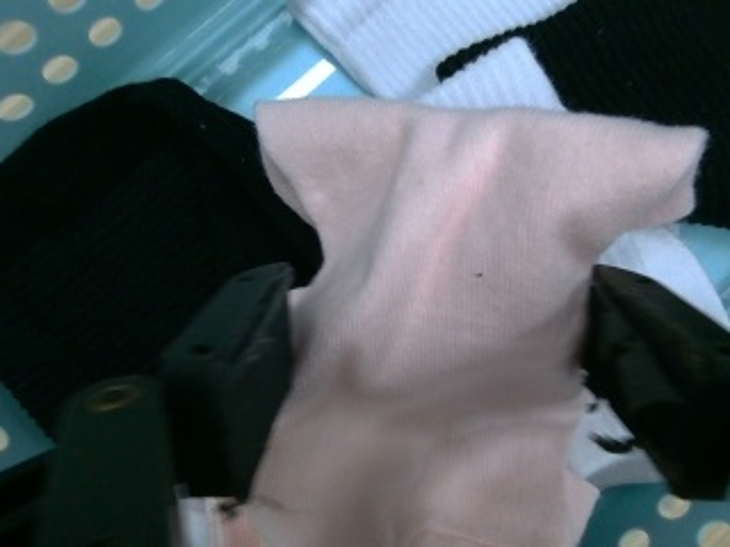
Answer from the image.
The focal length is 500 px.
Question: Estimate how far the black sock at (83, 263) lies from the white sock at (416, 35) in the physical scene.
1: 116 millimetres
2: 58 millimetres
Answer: 1

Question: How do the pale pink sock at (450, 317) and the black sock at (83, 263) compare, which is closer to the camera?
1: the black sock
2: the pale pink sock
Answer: 2

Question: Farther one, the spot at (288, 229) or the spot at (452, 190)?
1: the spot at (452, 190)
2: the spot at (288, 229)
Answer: 2

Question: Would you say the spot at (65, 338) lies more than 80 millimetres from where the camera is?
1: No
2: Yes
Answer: 2

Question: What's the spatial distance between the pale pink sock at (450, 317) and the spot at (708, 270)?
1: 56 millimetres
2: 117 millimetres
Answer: 2

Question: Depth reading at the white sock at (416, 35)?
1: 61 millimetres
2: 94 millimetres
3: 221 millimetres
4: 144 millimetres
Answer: 4

